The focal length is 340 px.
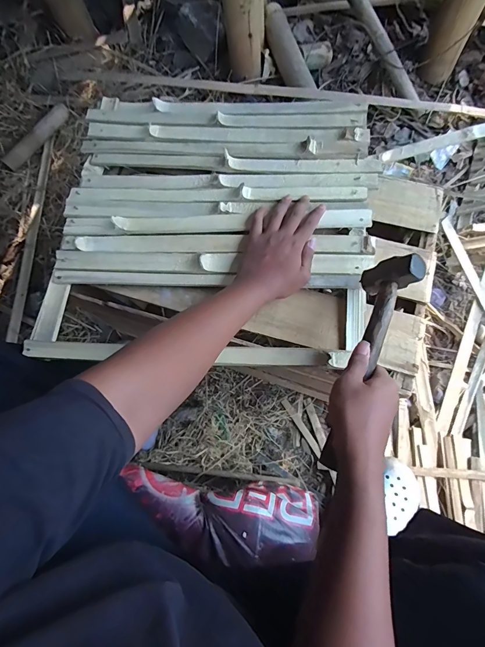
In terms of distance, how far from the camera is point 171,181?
57.8cm

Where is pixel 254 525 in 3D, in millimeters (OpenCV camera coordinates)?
(19, 322, 536)

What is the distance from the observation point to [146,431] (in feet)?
1.05

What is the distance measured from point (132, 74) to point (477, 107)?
3.278 ft

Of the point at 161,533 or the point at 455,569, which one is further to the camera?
the point at 161,533

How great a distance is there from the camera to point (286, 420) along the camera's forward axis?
0.81 meters

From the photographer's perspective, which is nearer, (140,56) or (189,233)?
(189,233)

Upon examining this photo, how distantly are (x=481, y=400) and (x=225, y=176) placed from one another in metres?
0.74

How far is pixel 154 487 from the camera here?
542 mm

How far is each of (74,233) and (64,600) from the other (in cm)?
48.5

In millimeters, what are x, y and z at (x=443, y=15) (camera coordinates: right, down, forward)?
(530, -812, 885)

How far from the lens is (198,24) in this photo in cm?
96.3

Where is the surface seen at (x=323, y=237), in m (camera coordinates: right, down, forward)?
(0.128, -0.136, 0.530)

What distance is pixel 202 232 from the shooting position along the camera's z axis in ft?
1.77

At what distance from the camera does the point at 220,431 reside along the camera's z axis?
764 millimetres

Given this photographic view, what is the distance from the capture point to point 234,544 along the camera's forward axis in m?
0.53

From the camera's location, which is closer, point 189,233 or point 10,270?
point 189,233

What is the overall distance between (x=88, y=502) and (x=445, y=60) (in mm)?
1298

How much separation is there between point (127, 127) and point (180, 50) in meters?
0.69

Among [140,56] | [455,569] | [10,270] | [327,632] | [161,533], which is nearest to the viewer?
[327,632]

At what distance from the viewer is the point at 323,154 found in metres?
0.56

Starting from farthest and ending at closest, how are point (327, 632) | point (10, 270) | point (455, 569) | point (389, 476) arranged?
point (10, 270) → point (389, 476) → point (455, 569) → point (327, 632)

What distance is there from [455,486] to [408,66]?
3.851 ft
